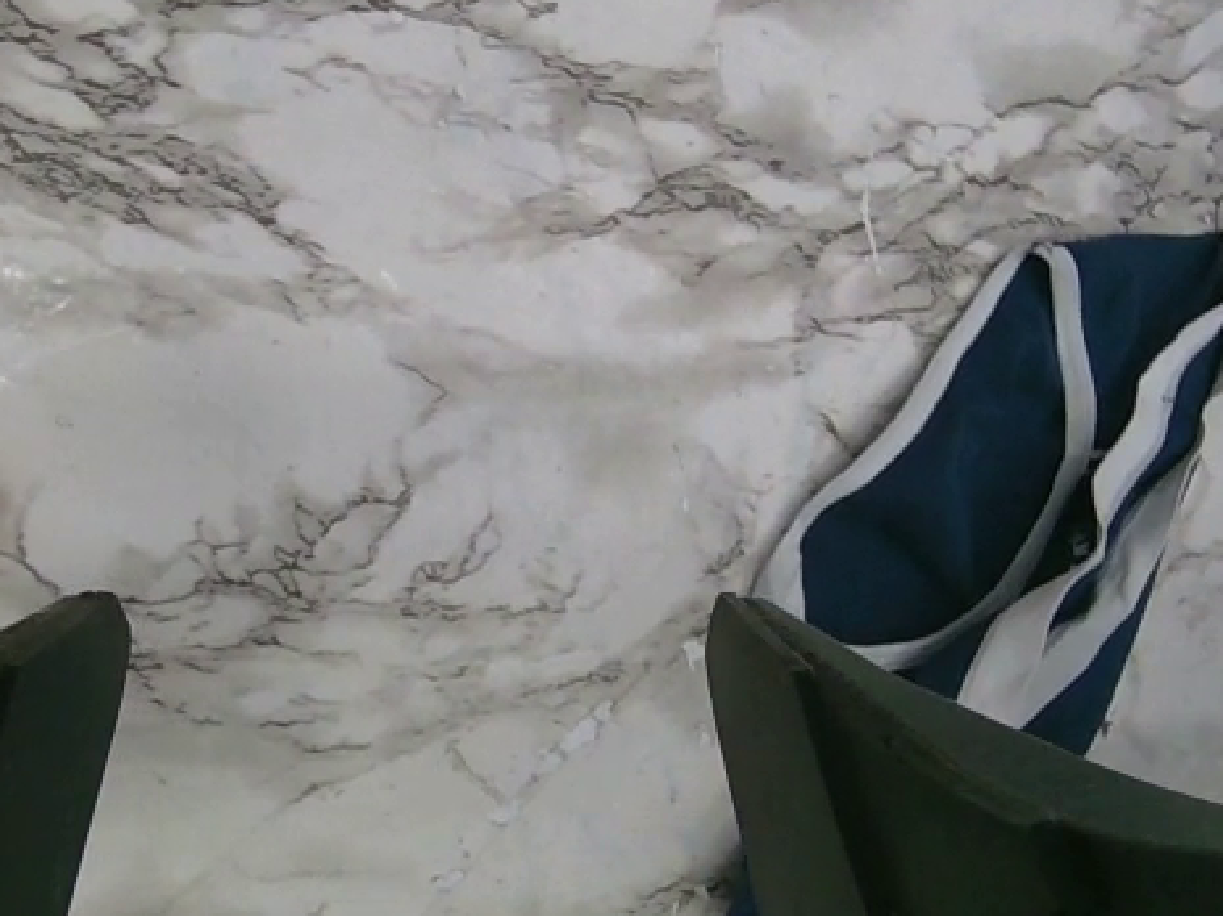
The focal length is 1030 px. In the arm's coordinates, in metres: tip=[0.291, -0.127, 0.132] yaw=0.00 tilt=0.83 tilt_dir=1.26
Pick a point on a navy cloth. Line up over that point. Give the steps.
Navy cloth: pixel (979, 477)
Where the gripper would land: (284, 522)
Error right in the picture ≈ 0.215 m
Error up in the picture ≈ 0.007 m
Picture right, in the arm's axes = (cos(yaw), sin(yaw)) = (cos(0.00), sin(0.00)) = (1.000, 0.000)
Picture up, in the arm's axes = (-sin(yaw), cos(yaw)) = (0.000, 1.000)
Move = error right · picture right + error up · picture up = 0.215 · (1.000, 0.000) + 0.007 · (0.000, 1.000) = (0.215, 0.007) m
New position = tip + move = (0.291, -0.127) + (0.215, 0.007) = (0.506, -0.120) m
Distance to move = √(0.215² + 0.007²) = 0.215 m
Lined up to begin with (within 0.02 m)? 0.215 ≥ 0.02, so no
